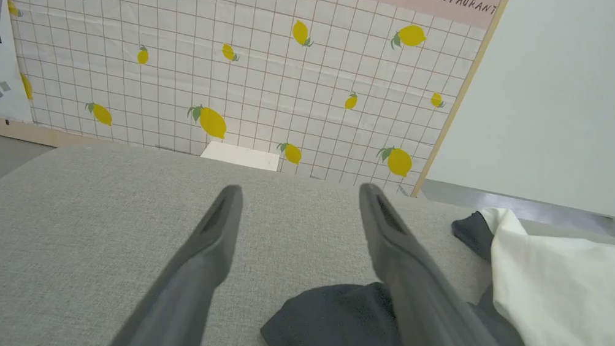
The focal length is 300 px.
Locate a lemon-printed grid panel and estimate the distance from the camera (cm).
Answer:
(240, 85), 85.4 cm

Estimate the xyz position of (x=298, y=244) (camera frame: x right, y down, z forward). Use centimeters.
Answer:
(-1.0, 7.1, 30.3)

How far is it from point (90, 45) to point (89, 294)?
0.854 metres

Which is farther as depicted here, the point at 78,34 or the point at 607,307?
the point at 78,34

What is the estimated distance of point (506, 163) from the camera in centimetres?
120.6

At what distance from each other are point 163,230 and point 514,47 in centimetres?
117.1

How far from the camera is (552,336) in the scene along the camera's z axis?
219 millimetres

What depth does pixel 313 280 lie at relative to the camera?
10.52 inches

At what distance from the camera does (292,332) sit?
217 millimetres

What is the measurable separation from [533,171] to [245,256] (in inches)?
52.98

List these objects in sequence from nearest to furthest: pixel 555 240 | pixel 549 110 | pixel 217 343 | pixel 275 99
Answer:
pixel 217 343
pixel 555 240
pixel 275 99
pixel 549 110

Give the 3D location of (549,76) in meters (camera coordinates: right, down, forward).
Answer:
(0.816, -0.327, 1.041)

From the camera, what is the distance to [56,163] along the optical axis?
34.9 centimetres

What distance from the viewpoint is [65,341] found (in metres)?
0.181

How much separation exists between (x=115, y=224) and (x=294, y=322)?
7.56 inches

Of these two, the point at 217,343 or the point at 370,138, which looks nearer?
the point at 217,343

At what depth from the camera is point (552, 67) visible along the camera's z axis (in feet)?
3.370

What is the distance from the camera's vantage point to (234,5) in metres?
0.752
